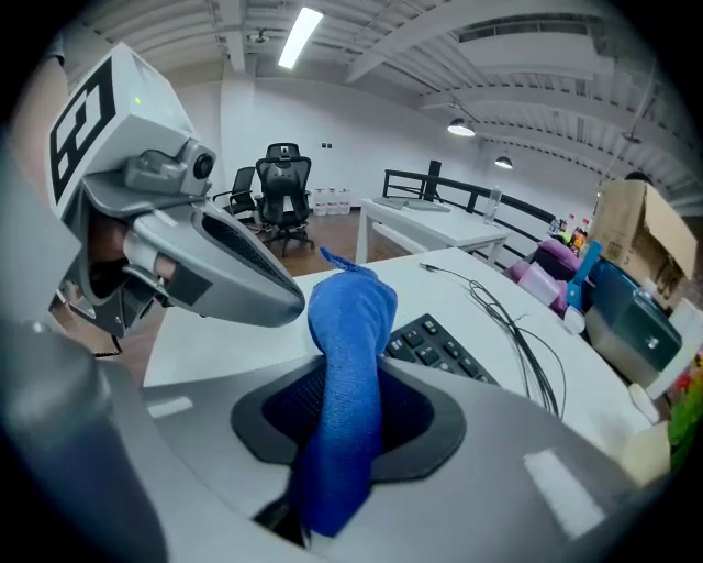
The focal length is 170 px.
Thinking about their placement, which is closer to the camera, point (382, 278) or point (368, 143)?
point (382, 278)

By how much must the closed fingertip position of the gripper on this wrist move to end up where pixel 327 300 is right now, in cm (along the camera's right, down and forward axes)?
(-1.1, -3.6, 0.8)

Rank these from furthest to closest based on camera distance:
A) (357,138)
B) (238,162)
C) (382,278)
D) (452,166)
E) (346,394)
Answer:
(452,166), (357,138), (238,162), (382,278), (346,394)

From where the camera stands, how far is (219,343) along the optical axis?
145mm

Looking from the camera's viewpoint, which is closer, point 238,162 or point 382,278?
point 382,278

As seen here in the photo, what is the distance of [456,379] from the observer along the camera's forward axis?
2.42 inches

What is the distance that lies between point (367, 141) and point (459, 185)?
2477 mm

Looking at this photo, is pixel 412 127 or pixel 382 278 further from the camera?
pixel 412 127

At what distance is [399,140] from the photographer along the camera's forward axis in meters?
2.98

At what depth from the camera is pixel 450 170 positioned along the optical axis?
3747 mm

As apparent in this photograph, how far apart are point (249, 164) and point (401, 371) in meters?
3.55

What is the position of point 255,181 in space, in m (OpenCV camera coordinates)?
(-1.705, -1.660, 2.418)

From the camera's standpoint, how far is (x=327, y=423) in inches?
2.42

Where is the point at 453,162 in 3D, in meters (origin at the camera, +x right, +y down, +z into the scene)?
(2.779, -3.182, 3.632)

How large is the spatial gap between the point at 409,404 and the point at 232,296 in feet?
0.32

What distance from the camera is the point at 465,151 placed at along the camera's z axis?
3570mm

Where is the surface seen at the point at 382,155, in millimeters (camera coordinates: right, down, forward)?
(644, -2611, 3070)

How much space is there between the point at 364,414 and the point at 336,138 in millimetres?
3759

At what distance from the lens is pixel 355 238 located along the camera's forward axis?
2376 mm

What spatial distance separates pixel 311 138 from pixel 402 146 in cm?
201.1

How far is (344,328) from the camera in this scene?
98 millimetres

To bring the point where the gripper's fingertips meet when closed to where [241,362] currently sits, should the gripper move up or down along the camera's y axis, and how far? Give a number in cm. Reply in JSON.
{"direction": "down", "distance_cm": 3.0}

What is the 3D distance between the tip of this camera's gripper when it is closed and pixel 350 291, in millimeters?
44

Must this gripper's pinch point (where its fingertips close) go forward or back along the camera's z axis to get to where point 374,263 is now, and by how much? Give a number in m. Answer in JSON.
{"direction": "forward", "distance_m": 0.182}

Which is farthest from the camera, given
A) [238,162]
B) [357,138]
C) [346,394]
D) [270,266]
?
[357,138]

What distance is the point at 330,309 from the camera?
0.11 metres

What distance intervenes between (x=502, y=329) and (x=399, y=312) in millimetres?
152
